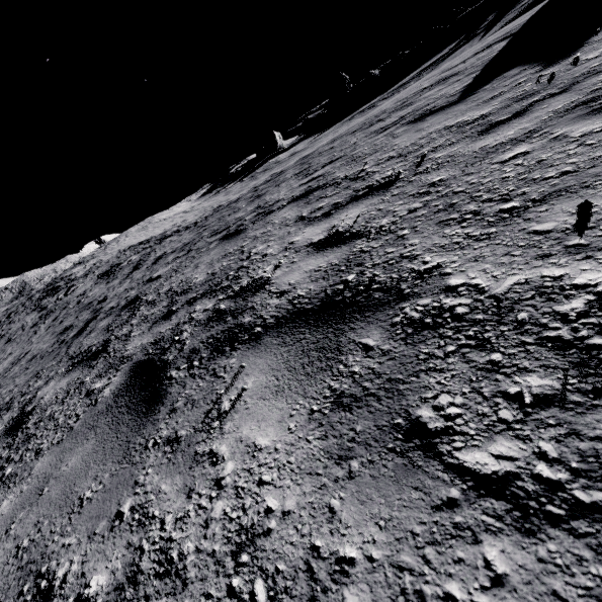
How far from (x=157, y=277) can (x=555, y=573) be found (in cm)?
777

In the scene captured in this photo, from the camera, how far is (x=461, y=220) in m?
1.93

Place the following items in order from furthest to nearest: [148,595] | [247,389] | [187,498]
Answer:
[247,389], [187,498], [148,595]

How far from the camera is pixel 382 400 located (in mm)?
1162

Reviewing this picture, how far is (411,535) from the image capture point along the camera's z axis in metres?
0.79

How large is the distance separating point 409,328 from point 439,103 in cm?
604

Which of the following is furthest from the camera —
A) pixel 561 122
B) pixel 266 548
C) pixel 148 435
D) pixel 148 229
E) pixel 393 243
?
pixel 148 229

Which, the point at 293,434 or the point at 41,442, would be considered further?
the point at 41,442

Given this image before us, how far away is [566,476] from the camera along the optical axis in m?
0.72

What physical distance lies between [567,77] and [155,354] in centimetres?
476

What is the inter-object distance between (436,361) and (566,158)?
1.64 meters

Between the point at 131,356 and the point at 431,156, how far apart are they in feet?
12.4

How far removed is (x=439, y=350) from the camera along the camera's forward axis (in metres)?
1.20

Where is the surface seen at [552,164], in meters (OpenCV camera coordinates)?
(1.49, -0.81, 1.89)

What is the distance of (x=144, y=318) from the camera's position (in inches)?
180

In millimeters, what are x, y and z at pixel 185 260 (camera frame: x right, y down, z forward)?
(-2485, -879, 7040)

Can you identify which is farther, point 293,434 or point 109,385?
point 109,385

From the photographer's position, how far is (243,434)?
142 cm

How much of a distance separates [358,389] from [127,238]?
35.8 meters

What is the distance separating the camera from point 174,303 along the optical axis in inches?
168

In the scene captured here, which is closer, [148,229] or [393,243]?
[393,243]

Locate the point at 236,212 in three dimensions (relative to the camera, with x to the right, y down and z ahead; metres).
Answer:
(-1.91, -2.61, 9.62)

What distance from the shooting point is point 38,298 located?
22.6 metres
